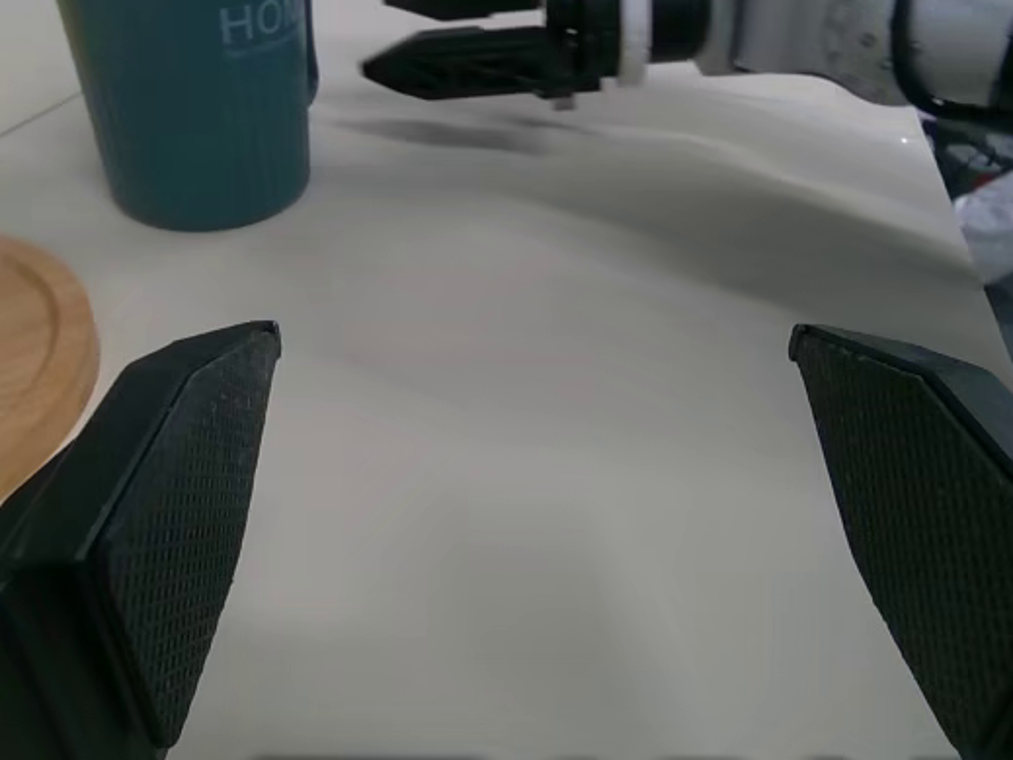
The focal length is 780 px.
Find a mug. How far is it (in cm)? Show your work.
Position in the image: (196, 57)
Endpoints: (83, 87), (311, 20)
Size in pixels = √((311 - 83)² + (87 - 20)²) = 238 px
Actual size ≈ 7.9 cm
Distance = focal length × actual size / size in pixels = 780 × 7.9 / 238 = 25.9 cm
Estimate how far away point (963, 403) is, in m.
0.07
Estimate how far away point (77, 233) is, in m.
0.28
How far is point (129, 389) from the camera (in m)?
0.07
